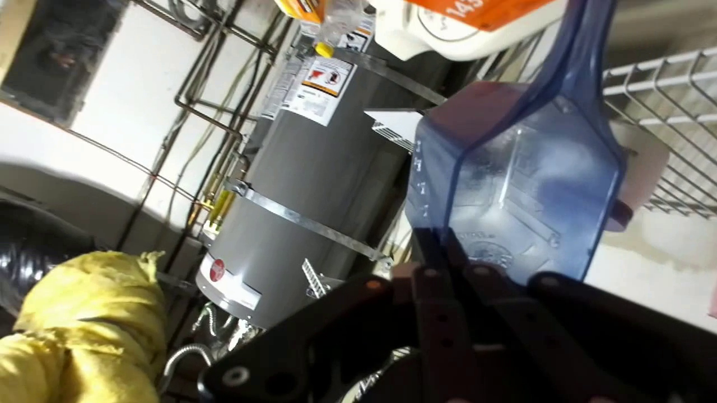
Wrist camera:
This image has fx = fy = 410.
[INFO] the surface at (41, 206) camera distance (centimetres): 193
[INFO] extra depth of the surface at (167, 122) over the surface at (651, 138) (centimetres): 166
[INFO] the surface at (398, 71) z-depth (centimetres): 126
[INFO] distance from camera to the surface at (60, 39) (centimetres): 187
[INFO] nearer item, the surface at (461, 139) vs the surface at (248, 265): surface at (461, 139)
